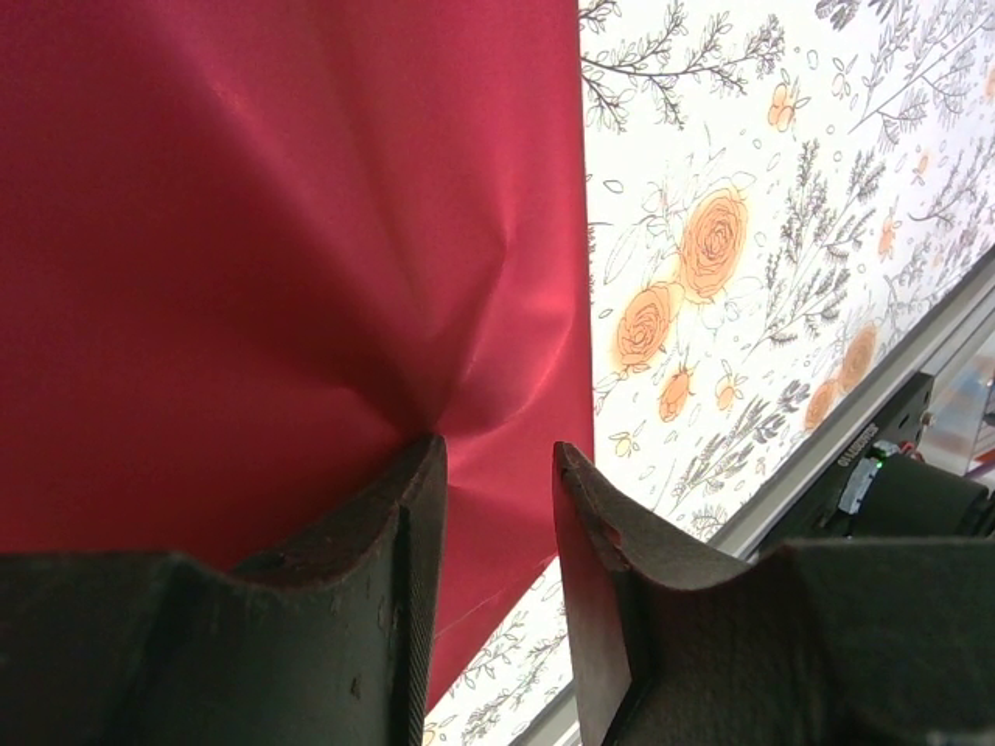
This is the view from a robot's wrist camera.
Give the along-axis distance from the fingertip plane to the burgundy sheet at pixel column 296, row 252. I need it in centimeters. Tell me briefly.
About 0.7 centimeters along the axis.
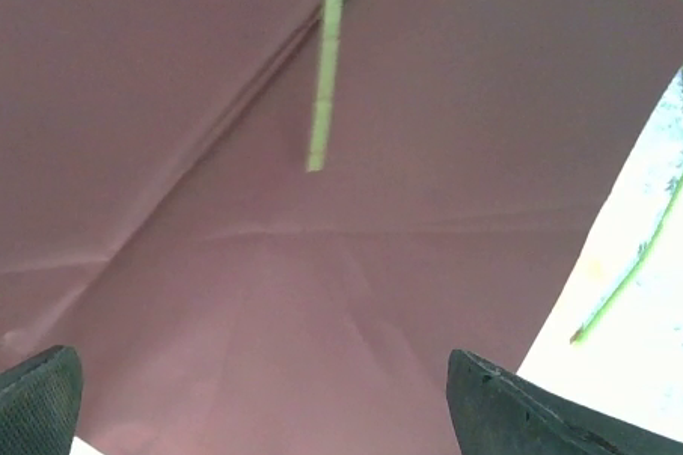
Give the along-axis distance from the fingertip plane to the burgundy sheet at pixel column 45, row 122. I need it in centimeters. Tell me briefly.
About 18.2 centimeters along the axis.
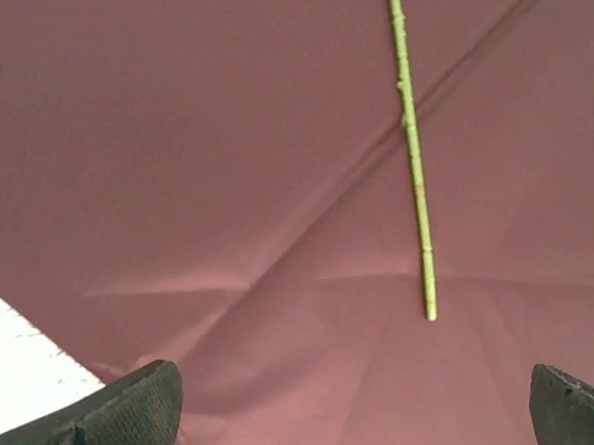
Give the along-axis distance from the fingertip plane to the burgundy sheet at pixel column 153, row 146. I need it in centimeters. Tell me briefly.
About 14.8 centimeters along the axis.
